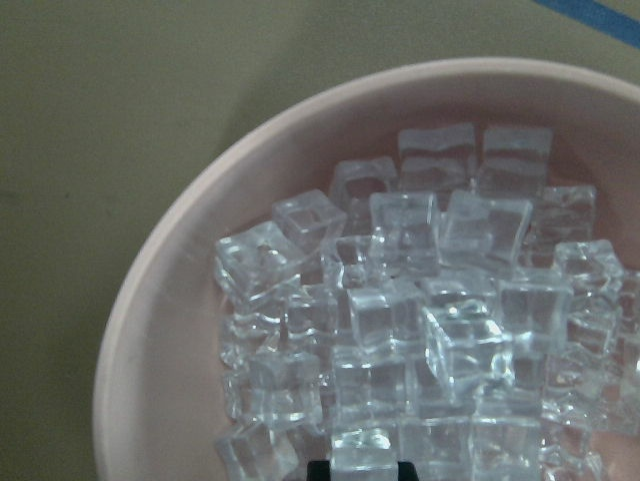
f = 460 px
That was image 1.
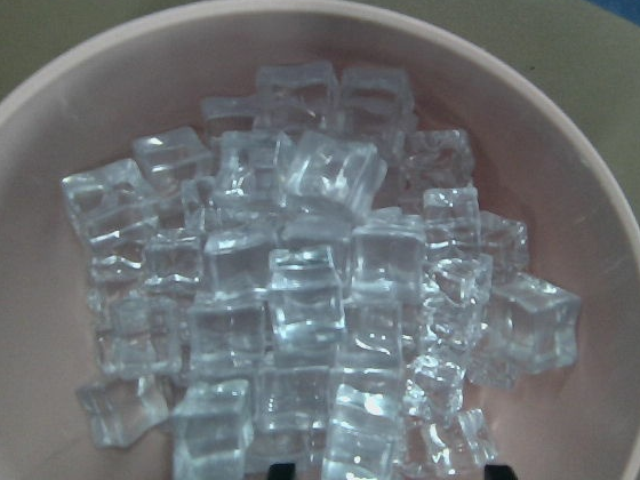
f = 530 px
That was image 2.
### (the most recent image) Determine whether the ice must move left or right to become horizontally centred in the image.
right

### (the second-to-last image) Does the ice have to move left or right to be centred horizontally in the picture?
left

